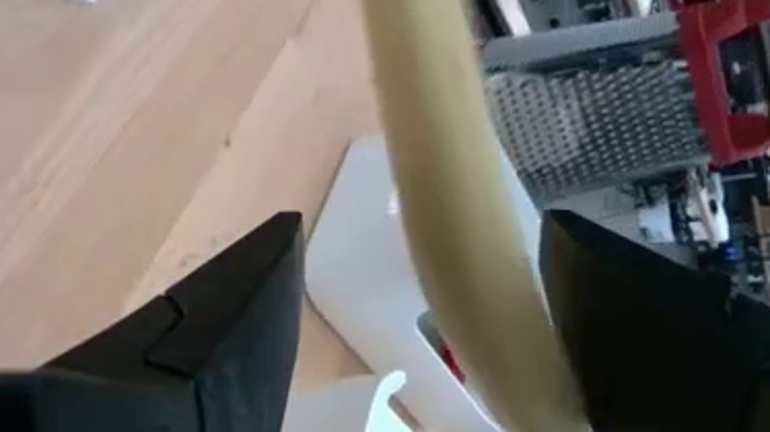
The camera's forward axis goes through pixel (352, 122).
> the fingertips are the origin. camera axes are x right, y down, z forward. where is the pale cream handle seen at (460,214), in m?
(0.003, -0.007, -0.022)
